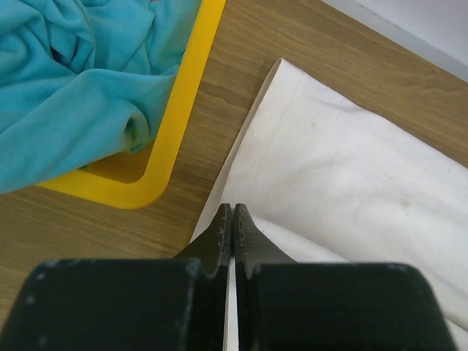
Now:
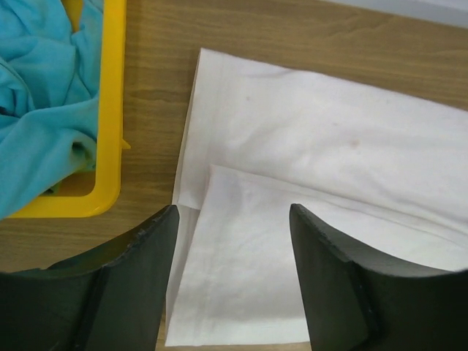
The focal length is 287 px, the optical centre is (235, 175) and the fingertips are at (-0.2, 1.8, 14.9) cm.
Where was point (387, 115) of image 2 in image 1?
[443, 184]
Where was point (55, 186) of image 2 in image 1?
[95, 162]
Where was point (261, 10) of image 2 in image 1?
[345, 39]
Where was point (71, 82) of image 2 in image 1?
[136, 50]
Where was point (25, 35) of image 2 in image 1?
out of view
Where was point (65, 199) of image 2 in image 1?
[102, 180]
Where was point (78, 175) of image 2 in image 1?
[117, 155]
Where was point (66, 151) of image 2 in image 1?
[121, 125]
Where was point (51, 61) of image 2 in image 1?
[123, 21]
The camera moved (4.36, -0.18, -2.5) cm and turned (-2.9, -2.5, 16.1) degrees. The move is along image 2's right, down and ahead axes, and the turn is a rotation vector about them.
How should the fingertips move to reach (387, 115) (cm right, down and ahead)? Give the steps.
In image 1: (443, 184)
Lens distortion: small
Corrected for the turn = (443, 184) rotated by (2.9, 2.5, -16.1) degrees = (456, 108)
Shift in x = 456 - 387 = 69 px
Pixels from centre = 456 - 235 = 221 px
Depth = (focal length * move right - pixels from centre * move ahead) / shift = (287 * 4.36 - 221 * (-2.5)) / 69 = (1251.32 - (-552.5)) / 69 = 1803.82 / 69 = 26.1 cm
Right of the camera: about 14.0 cm
Down from the camera: about -5.5 cm
From the fingertips = (right, down, depth) - fingertips = (14.0, -5.5, 26.1) - (-0.2, 1.8, 14.9) = (14.2, -7.3, 11.2) cm
Would the fingertips close on that exact spot? no
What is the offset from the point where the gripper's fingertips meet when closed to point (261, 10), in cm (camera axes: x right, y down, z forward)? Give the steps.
In image 1: (345, 39)
Lens distortion: small
Corrected for the turn = (345, 39) rotated by (2.9, 2.5, -16.1) degrees = (317, -10)
Shift in x = 317 - 261 = 56 px
Pixels from centre = 317 - 235 = 82 px
Depth = (focal length * move right - pixels from centre * move ahead) / shift = (287 * 4.36 - 82 * (-2.5)) / 56 = (1251.32 - (-205)) / 56 = 1456.32 / 56 = 26.0 cm
Right of the camera: about 2.4 cm
Down from the camera: about -15.1 cm
From the fingertips = (right, down, depth) - fingertips = (2.4, -15.1, 26.0) - (-0.2, 1.8, 14.9) = (2.6, -16.9, 11.1) cm
Would the fingertips close on that exact spot? no
